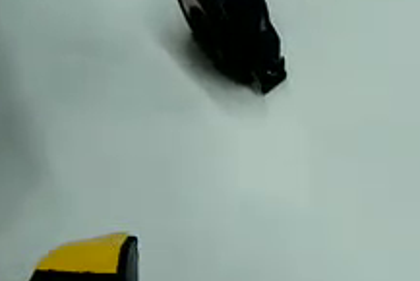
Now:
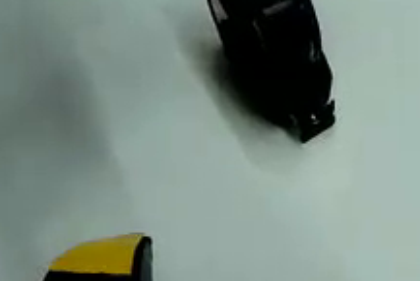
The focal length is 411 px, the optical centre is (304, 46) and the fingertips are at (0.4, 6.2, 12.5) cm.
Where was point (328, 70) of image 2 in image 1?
[276, 36]
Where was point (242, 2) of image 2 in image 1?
out of view
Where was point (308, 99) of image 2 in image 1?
[263, 59]
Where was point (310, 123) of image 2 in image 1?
[267, 77]
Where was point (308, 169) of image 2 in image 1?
[271, 125]
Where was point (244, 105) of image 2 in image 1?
[213, 71]
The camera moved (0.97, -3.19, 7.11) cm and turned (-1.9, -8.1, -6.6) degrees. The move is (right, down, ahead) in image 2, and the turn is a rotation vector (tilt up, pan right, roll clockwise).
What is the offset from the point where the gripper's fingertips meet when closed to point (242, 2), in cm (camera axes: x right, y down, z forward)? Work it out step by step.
In image 1: out of view, so can't triangulate
Estimated depth ≈ 20.5 cm
Right of the camera = (x - centre x) · depth / focal length = (242 - 304) · 20.5 / 411 = -3.1 cm
Down from the camera = (y - centre y) · depth / focal length = (2 - 46) · 20.5 / 411 = -2.2 cm
Offset = (right, down, depth) - fingertips = (-3.1, -2.2, 20.5) - (0.4, 6.2, 12.5) = (-3.5, -8.4, 8.0) cm
Between the fingers? no
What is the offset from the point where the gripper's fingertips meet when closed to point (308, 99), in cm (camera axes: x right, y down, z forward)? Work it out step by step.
In image 1: (263, 59)
Lens distortion: small
With the camera's turn undone = (263, 59) rotated by (1.9, 8.1, 6.6) degrees = (321, 44)
Disparity in y = 44 - 99 = -55 px
Pixels from centre = 44 - 46 = -2 px
Depth = (focal length · move down - pixels from centre · move ahead) / disparity = (411 · (-3.19) - (-2) · 7.11) / (-55) = (-1311.09 - (-14.22)) / (-55) = -1296.87 / (-55) = 23.6 cm
Right of the camera = (x - centre x) · depth / focal length = (308 - 304) · 23.6 / 411 = 0.2 cm
Down from the camera = (y - centre y) · depth / focal length = (99 - 46) · 23.6 / 411 = 3.0 cm
Offset = (right, down, depth) - fingertips = (0.2, 3.0, 23.6) - (0.4, 6.2, 12.5) = (-0.2, -3.2, 11.1) cm
Between the fingers? no
